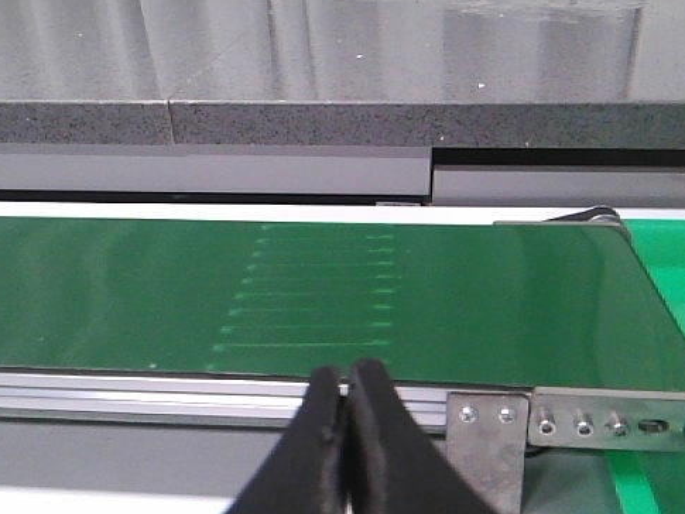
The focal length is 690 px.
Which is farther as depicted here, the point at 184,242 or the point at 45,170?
the point at 45,170

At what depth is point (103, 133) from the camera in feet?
1.99

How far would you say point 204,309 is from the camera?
1.161 feet

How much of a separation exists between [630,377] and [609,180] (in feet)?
1.12

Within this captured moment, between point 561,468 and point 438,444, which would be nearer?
point 438,444

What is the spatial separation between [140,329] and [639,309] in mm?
243

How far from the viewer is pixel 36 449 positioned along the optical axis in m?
0.37

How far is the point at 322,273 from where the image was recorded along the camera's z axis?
381mm

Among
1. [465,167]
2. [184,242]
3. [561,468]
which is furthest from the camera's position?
[465,167]

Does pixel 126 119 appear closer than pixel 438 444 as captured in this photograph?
No

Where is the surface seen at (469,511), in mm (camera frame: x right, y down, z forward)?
(13, 26, 73)

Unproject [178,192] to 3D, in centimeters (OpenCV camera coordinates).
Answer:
(-15.2, -6.0, 64.4)

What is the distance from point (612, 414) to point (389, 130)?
34.8 cm

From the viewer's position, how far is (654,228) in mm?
499

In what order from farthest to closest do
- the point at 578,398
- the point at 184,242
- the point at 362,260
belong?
the point at 184,242
the point at 362,260
the point at 578,398

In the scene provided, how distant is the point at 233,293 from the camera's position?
366mm

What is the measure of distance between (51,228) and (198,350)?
0.569 ft

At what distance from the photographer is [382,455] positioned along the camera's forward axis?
85 mm

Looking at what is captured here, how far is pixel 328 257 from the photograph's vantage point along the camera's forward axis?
396 millimetres

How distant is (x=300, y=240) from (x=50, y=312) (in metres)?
0.14

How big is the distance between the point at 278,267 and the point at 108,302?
0.300 feet

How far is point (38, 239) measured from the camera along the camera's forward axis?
1.391 ft

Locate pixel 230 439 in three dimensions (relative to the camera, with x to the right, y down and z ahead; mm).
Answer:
(-59, 97, 376)
